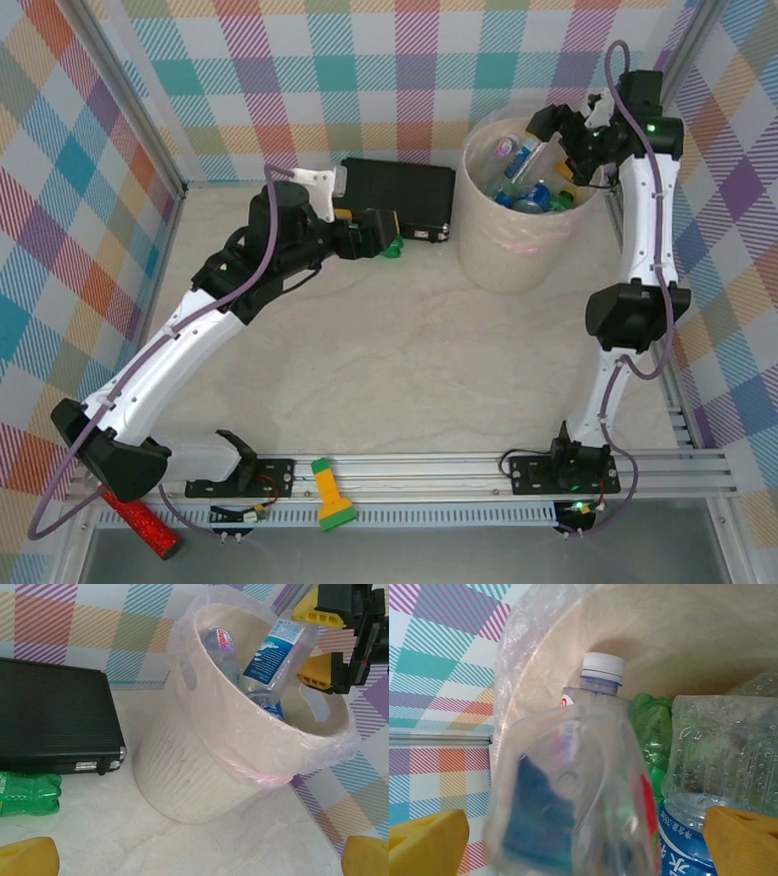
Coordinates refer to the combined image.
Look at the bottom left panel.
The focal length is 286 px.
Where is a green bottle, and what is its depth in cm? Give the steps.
Location: (13, 795)
Edge pixels: (15, 773), (15, 814)
Size in pixels = 814 - 773 = 41 px
Physical size: about 5.4 cm
Depth = focal length * physical size / size in pixels = 286 * 5.4 / 41 = 37.7 cm
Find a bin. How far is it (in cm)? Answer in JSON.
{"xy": [187, 766], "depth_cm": 39.7}
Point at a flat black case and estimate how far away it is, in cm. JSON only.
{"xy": [34, 722], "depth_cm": 42.7}
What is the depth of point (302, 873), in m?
0.581
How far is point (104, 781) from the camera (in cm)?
49.6
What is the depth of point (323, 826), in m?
0.764
